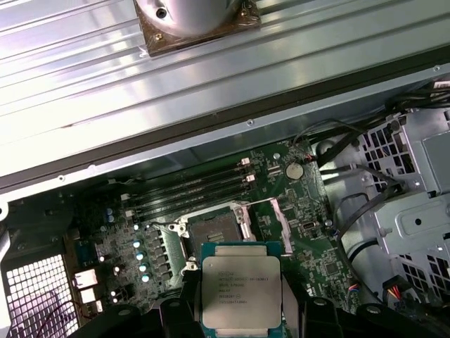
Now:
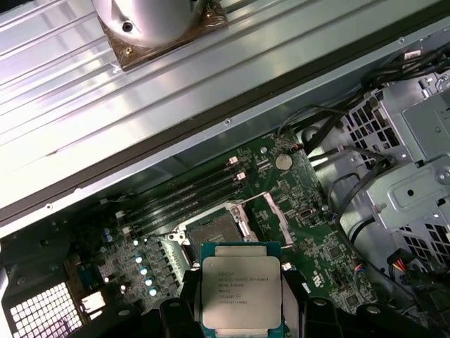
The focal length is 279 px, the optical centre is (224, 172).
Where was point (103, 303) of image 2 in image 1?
[95, 282]
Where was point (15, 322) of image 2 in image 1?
[10, 285]
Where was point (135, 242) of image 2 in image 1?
[135, 227]
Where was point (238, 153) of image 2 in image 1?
[251, 155]
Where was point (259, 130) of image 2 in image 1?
[275, 136]
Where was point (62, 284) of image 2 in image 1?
[59, 256]
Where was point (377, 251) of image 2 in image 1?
[373, 274]
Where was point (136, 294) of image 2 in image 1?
[129, 278]
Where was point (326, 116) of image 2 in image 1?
[344, 132]
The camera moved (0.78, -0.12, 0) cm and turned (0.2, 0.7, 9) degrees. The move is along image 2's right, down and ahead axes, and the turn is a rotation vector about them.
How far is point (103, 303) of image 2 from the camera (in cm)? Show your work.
Match in image 1: (95, 282)
Lens distortion: small
With the camera's turn undone = (95, 282) rotated by (-0.2, -0.7, -9) degrees = (110, 303)
Shift in x = 110 - 103 = 7 px, too small to triangulate
Depth by eye ~ 30.3 cm
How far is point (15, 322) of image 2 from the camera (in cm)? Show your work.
Match in image 1: (10, 285)
Lens distortion: small
With the camera's turn undone = (10, 285) rotated by (-0.2, -0.7, -9) degrees = (25, 320)
Shift in x = 25 - 15 = 10 px
Pixels from centre = 25 - 224 = -199 px
Depth = (focal length * move right - pixels from centre * move ahead) / shift = (279 * 0.78 - (-199) * 0) / 10 = (217.62 - 0) / 10 = 217.62 / 10 = 21.8 cm
